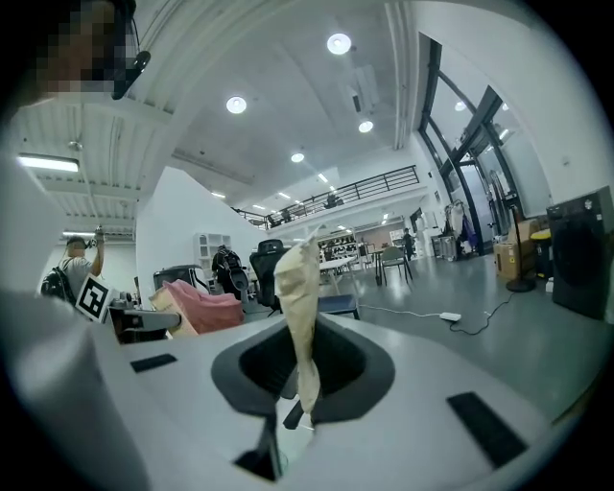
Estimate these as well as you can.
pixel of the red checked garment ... not in view
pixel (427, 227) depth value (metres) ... 4.22
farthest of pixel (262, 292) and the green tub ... not in view
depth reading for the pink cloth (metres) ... 0.97
